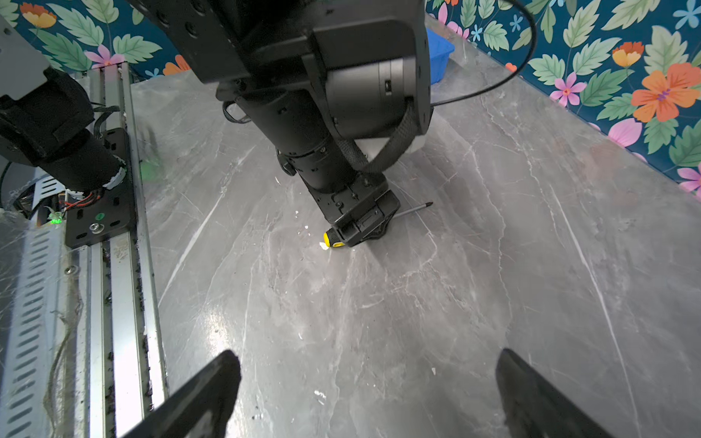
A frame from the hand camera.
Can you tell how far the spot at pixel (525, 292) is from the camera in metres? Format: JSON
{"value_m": 0.293}

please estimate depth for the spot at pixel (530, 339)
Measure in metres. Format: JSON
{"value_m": 0.268}

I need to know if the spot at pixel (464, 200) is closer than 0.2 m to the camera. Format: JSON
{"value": false}

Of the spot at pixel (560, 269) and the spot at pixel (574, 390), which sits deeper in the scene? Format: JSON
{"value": "spot at pixel (560, 269)"}

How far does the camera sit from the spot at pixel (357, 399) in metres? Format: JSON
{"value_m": 0.247}

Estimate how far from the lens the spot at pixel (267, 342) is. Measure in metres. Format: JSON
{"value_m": 0.274}

